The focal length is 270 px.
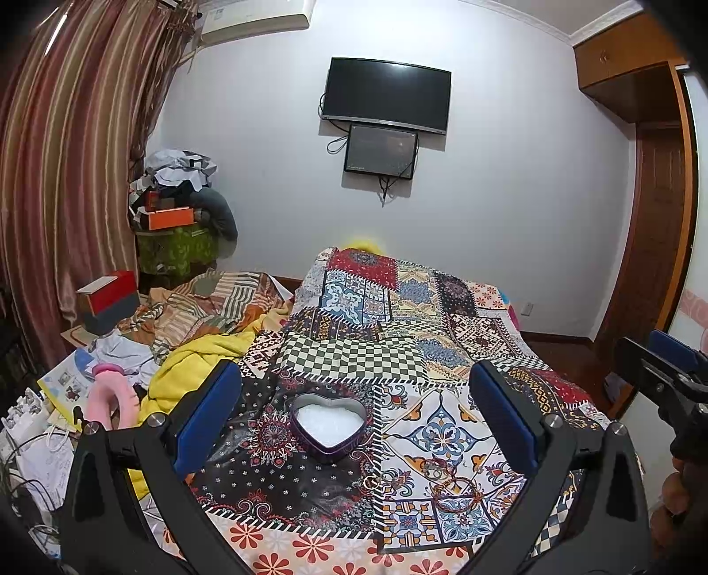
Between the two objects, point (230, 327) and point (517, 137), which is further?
point (517, 137)

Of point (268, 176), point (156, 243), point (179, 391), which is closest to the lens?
point (179, 391)

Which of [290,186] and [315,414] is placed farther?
[290,186]

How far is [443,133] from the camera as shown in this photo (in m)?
1.344

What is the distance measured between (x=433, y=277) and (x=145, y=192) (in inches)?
68.38

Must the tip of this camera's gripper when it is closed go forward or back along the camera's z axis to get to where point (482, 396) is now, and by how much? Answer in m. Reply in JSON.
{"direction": "back", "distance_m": 0.036}

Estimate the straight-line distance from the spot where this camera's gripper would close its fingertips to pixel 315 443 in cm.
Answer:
21.4

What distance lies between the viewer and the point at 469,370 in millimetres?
482

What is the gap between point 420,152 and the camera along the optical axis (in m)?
1.459

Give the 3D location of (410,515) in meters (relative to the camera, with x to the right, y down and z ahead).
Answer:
(0.060, 0.250, 0.212)

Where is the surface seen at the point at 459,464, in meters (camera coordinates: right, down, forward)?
(0.140, 0.242, 0.289)

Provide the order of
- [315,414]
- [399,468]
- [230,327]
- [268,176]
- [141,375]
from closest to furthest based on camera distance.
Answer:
[399,468], [315,414], [141,375], [230,327], [268,176]

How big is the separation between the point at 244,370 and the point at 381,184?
140.3cm

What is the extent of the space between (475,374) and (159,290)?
3.662 feet

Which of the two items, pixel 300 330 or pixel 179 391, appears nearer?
pixel 179 391

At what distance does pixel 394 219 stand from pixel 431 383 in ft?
4.358

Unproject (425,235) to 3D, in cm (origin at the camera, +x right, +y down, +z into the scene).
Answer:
(43.8, -30.7, 163.9)

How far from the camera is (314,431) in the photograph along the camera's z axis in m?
0.303

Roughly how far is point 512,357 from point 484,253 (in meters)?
1.143

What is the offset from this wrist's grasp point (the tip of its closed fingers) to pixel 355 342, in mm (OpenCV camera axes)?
(2, 79, 402)

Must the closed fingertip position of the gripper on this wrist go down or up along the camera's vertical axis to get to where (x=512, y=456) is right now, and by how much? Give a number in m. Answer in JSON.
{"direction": "down", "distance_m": 0.022}

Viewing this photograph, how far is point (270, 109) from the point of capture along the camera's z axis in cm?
142.8

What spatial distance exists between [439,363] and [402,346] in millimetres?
82

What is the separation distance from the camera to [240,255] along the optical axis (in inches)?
70.38

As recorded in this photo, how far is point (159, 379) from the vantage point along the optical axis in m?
0.413

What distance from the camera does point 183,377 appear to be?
16.63 inches

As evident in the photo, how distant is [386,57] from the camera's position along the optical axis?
4.106ft
